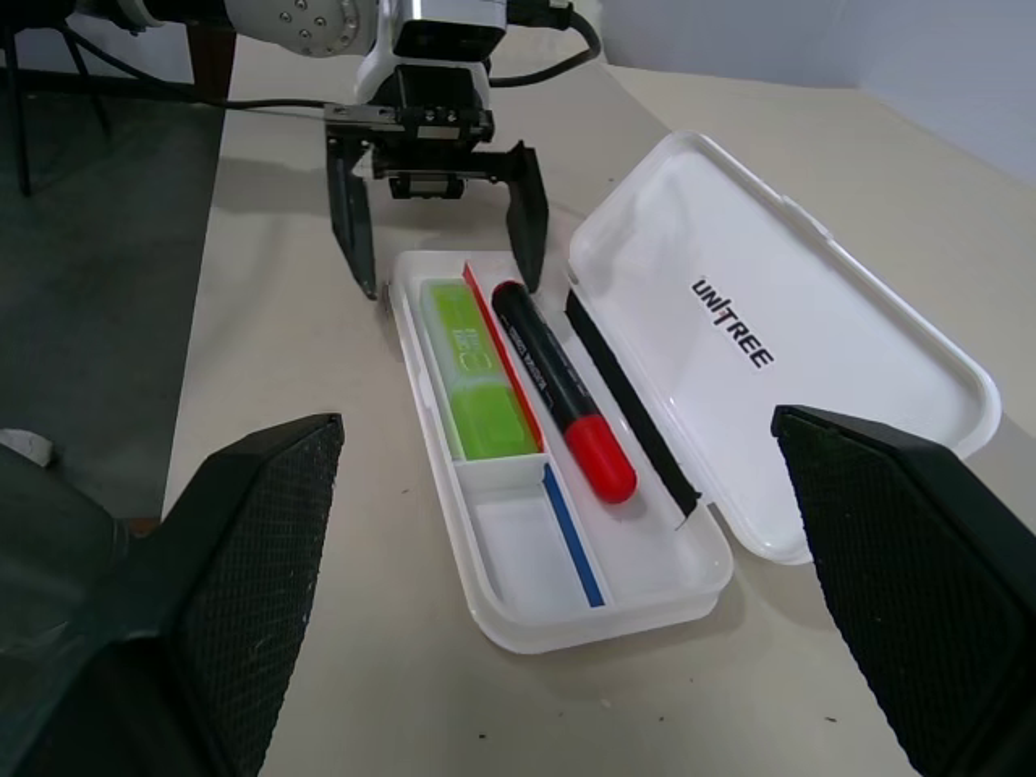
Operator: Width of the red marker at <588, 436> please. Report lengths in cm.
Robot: Looks like 1.7 centimeters.
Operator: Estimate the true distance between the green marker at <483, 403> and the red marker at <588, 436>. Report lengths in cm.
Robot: Looks like 4.1 centimeters.
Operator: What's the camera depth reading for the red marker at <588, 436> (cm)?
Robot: It's about 23.8 centimeters away.
